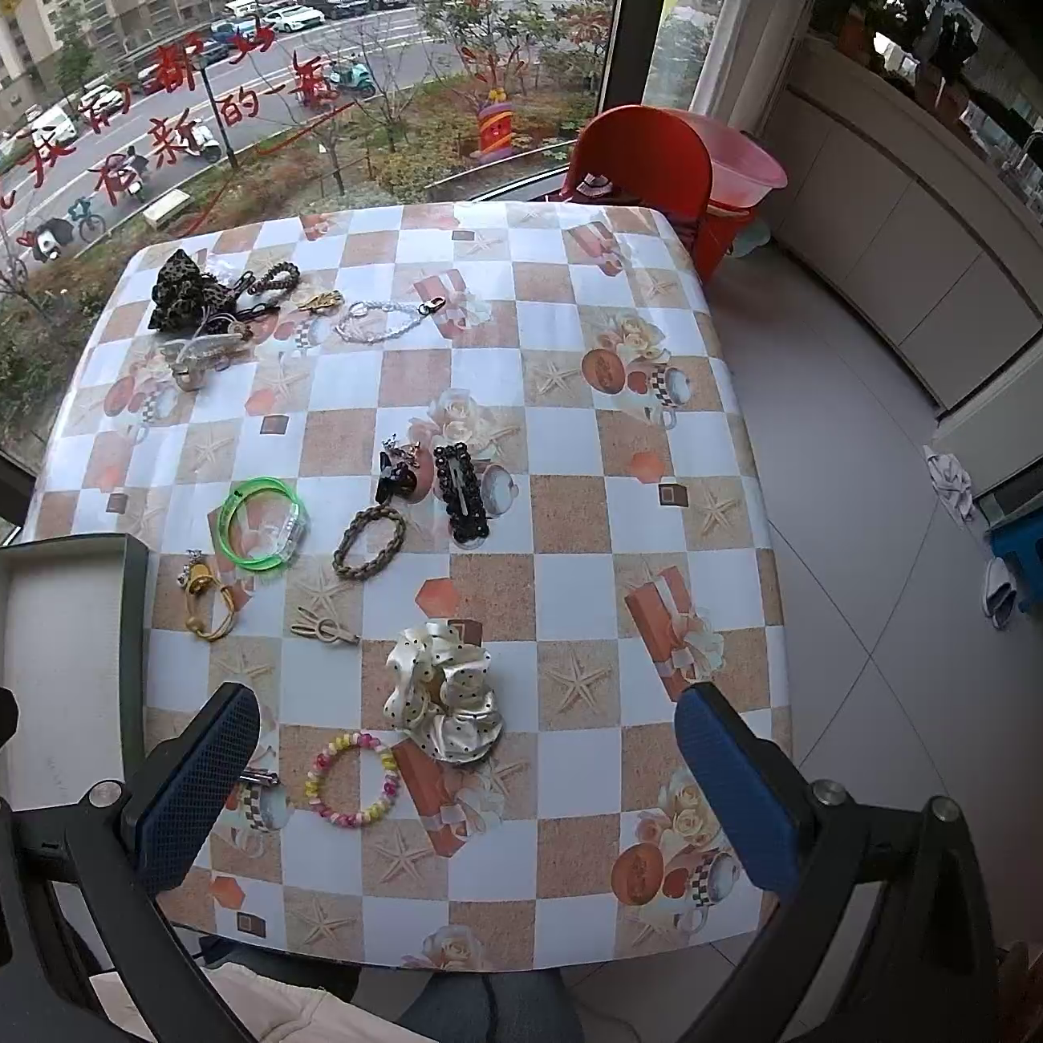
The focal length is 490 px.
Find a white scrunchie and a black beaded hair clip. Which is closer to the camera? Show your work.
White scrunchie: at (458, 722), depth ≈ 32.0 cm
Black beaded hair clip: at (453, 465), depth ≈ 39.6 cm
Comparison: 32.0 < 39.6
Answer: white scrunchie
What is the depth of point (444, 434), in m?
0.410
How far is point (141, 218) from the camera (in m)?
1.441
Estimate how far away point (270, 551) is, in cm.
37.9
